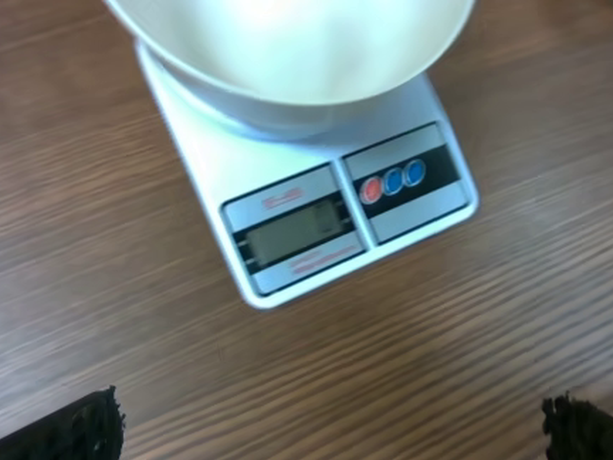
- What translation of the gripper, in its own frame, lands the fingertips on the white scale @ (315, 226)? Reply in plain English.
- Using the gripper's own axes, the move from the fingertips to the white scale @ (315, 226) is 0.016 m to the left, 0.026 m down and 0.168 m forward.
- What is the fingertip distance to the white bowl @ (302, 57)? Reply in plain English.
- The separation between the fingertips and the white bowl @ (302, 57) measures 0.212 m.
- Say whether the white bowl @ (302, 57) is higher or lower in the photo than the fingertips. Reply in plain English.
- The white bowl @ (302, 57) is higher in the photo.
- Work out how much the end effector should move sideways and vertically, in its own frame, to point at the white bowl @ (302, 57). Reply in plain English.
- To line the gripper up with the white bowl @ (302, 57) in its own frame, it should move 0.023 m to the left and 0.059 m up.
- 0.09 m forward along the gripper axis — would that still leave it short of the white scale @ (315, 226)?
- Yes
